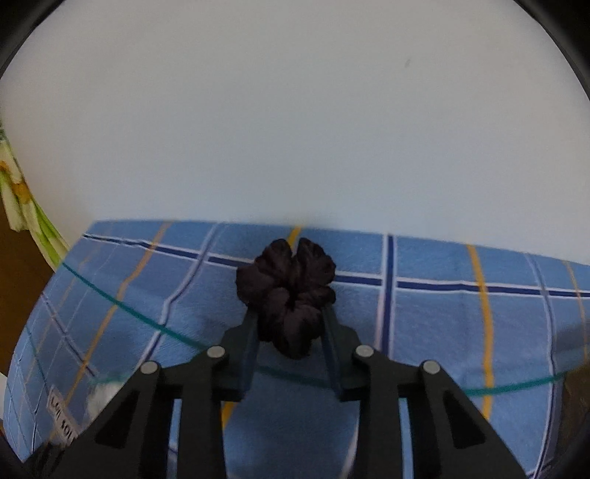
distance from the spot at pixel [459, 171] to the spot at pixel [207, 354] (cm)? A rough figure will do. 21
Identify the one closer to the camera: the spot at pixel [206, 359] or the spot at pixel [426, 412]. spot at pixel [426, 412]
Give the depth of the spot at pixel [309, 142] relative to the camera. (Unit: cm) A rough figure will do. 16
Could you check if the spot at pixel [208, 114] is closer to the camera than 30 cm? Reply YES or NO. YES.
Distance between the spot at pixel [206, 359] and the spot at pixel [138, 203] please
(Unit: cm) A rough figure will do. 27
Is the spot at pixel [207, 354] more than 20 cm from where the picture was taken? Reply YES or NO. NO.
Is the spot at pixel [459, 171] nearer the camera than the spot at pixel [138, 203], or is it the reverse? spot at pixel [459, 171]
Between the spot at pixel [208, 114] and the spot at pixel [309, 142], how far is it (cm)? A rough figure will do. 9
